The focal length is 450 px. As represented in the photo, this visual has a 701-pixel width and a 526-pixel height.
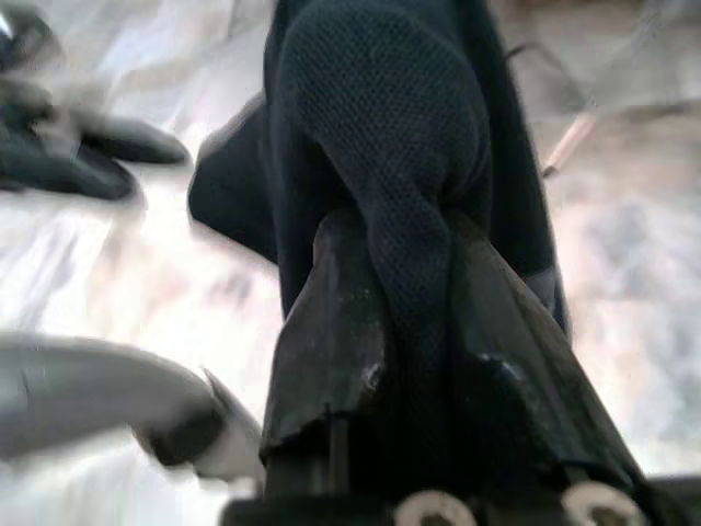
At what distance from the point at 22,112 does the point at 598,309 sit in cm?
89.1

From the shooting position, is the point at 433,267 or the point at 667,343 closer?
the point at 433,267

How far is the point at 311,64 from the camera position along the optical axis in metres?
0.067

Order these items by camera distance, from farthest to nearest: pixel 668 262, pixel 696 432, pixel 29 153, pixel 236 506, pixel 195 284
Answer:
pixel 195 284 > pixel 668 262 > pixel 696 432 > pixel 29 153 > pixel 236 506

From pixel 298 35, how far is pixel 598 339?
0.882m

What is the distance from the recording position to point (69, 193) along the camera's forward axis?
10.55 inches

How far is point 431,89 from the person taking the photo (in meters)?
0.066

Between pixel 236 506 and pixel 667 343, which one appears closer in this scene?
pixel 236 506

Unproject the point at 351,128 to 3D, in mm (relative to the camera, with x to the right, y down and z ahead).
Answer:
(0, -19, 65)

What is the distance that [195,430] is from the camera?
35.1 cm

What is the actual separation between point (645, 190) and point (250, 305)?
0.902 meters

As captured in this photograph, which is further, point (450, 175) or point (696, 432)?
point (696, 432)

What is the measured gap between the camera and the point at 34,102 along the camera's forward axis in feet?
0.827

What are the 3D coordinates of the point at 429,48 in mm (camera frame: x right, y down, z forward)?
(12, -31, 66)

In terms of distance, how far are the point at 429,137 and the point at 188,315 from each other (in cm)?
103.3

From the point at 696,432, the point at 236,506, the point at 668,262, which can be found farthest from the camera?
the point at 668,262

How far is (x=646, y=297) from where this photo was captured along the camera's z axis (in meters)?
0.821

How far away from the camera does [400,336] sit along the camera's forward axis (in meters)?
0.062

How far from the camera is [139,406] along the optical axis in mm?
316

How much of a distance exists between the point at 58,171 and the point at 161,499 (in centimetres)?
77.1

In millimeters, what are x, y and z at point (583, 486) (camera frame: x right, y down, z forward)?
(34, 34, 64)

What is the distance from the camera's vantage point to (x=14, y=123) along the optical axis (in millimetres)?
244

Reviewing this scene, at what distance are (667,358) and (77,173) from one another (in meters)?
0.896
